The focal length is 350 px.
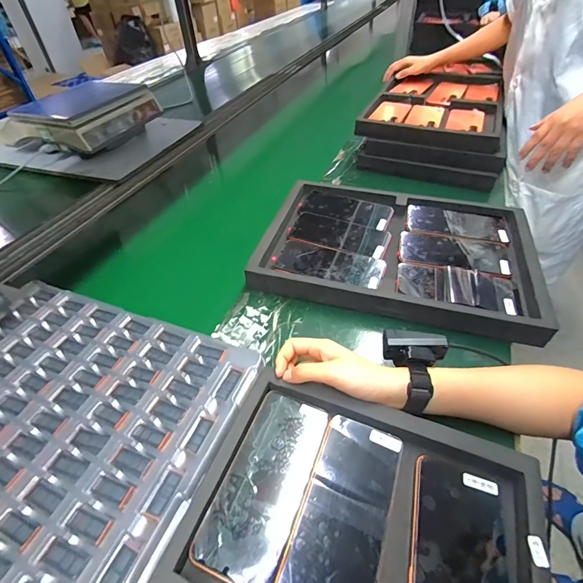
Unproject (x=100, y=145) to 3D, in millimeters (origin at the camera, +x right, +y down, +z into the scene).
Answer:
(-494, -379, 905)

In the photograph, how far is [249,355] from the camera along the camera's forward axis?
417 mm

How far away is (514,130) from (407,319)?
0.599 metres

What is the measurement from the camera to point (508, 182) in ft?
2.715

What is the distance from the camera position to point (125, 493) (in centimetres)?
31.8

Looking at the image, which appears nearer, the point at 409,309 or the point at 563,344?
the point at 409,309

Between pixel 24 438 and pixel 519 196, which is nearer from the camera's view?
pixel 24 438

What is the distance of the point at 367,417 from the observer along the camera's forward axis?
14.63 inches

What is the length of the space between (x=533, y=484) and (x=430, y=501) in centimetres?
9.4

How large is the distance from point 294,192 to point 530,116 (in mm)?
540

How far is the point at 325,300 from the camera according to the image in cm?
52.9

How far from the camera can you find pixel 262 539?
1.003 feet

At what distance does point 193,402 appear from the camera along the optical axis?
379 millimetres

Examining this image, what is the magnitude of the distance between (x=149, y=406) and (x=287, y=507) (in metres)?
0.175

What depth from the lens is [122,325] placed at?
46.0 cm

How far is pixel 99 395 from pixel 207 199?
1.917 meters

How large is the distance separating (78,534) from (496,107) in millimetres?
1110

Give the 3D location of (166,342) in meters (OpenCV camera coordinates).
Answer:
(-0.158, 0.064, 0.441)

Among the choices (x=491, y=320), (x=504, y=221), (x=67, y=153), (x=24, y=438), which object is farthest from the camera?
(x=67, y=153)

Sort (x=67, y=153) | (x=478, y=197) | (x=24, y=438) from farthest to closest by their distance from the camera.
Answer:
(x=67, y=153) → (x=478, y=197) → (x=24, y=438)

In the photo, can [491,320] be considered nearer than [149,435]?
No

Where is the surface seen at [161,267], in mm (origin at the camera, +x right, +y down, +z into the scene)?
(-738, -138, 1989)

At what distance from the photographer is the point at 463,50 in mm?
930
